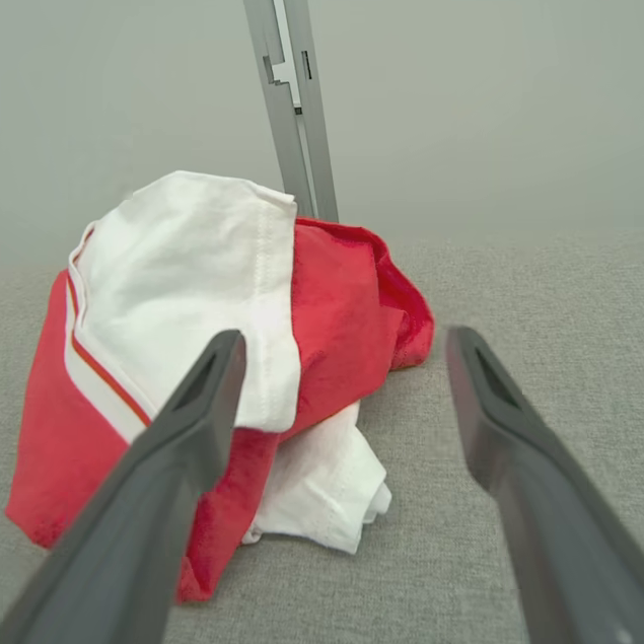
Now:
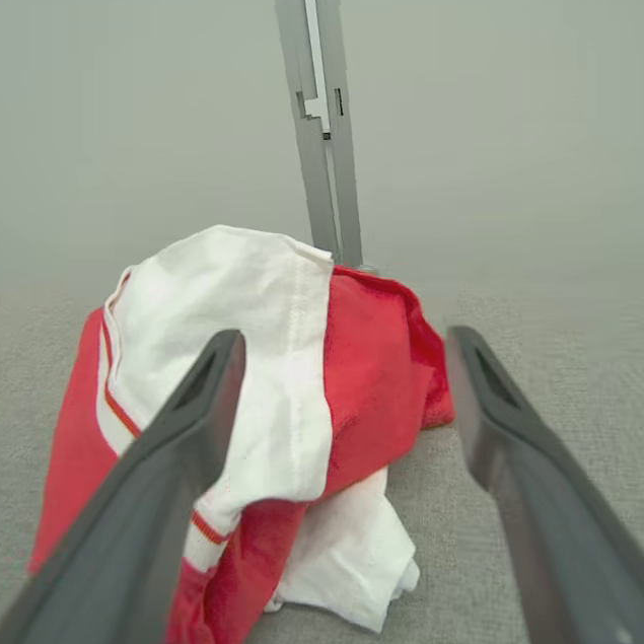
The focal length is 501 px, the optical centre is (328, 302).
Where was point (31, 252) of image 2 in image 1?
[5, 237]
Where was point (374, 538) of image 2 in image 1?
[346, 465]
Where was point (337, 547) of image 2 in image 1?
[311, 477]
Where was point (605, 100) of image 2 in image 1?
[573, 52]
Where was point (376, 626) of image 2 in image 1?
[351, 548]
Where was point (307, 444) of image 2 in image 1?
[276, 379]
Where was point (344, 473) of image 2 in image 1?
[314, 407]
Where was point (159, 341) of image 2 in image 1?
[123, 286]
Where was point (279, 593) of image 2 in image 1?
[256, 525]
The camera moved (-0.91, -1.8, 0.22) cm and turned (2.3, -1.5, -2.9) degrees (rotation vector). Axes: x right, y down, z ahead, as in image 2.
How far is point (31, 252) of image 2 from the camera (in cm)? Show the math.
In image 1: (5, 237)
Lens distortion: small
Corrected for the turn = (5, 237) rotated by (-2.3, 1.5, 2.9) degrees = (28, 243)
Disparity in y = 243 − 252 = -9 px, too small to triangulate
Depth ≈ 89.7 cm
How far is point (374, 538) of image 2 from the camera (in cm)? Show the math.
In image 1: (346, 465)
Lens distortion: small
Corrected for the turn = (346, 465) rotated by (-2.3, 1.5, 2.9) degrees = (351, 489)
Disparity in y = 489 − 538 = -49 px
Pixels from centre = 489 − 302 = 187 px
Depth = (focal length × move down − pixels from centre × move ahead) / disparity = (501 × (-1.8) − 187 × 0.22) / (-49) = (-901.8 − 41.14) / (-49) = -942.94 / (-49) = 19.2 cm
